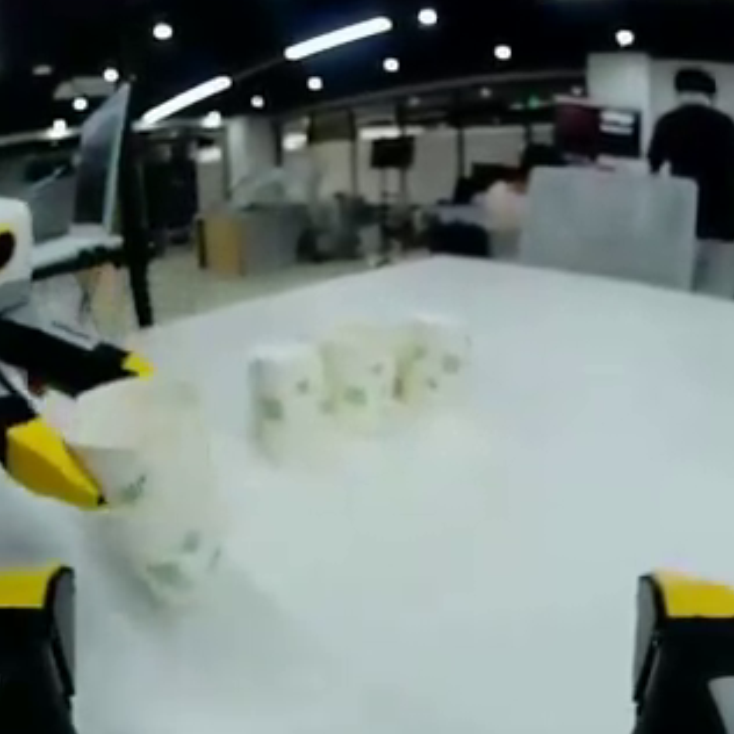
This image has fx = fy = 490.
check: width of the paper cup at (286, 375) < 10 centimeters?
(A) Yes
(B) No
A
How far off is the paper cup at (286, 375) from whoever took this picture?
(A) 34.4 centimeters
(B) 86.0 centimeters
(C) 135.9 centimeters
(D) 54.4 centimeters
A
